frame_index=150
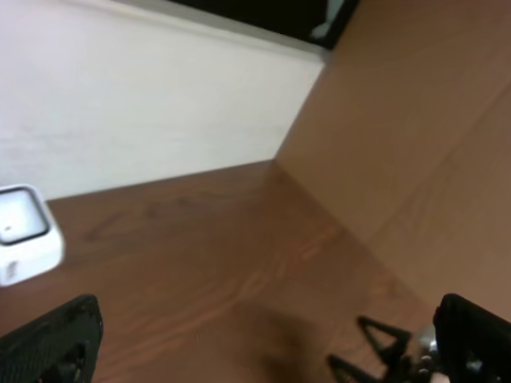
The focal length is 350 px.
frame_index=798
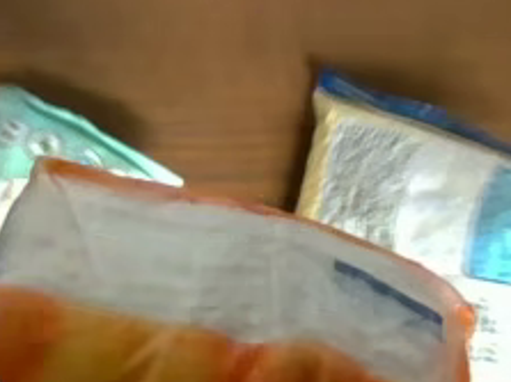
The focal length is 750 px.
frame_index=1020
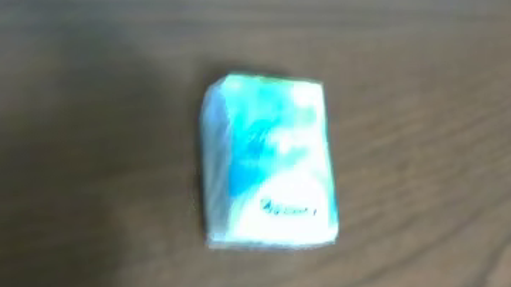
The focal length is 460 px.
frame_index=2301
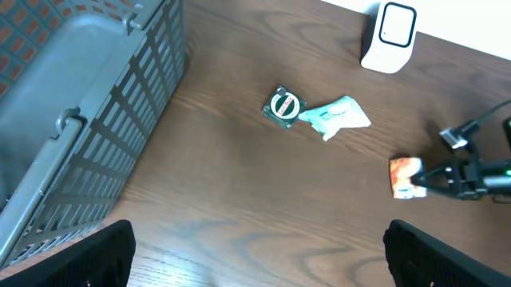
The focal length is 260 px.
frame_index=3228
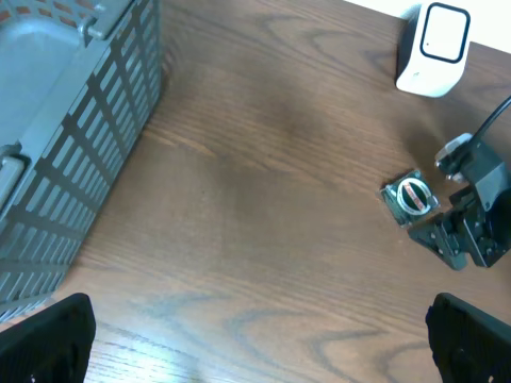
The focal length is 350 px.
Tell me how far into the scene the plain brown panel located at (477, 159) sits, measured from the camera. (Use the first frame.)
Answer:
about 30.8 in
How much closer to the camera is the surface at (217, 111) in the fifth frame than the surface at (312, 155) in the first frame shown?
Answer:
22.3 in
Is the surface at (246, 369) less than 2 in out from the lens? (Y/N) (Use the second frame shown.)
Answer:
N
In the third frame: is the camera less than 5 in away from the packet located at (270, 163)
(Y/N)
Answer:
N
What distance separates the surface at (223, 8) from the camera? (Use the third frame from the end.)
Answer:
about 9.6 in
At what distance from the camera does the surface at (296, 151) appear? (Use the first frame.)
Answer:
about 44.6 in
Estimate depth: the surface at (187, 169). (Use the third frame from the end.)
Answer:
about 8.1 in
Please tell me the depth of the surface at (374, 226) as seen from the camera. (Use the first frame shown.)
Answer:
about 39.4 in
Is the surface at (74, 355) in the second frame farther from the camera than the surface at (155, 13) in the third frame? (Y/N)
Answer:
N
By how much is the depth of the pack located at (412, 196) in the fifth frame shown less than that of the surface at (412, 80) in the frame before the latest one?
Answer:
3.0 in
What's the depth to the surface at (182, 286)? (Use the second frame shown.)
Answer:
about 2.9 in
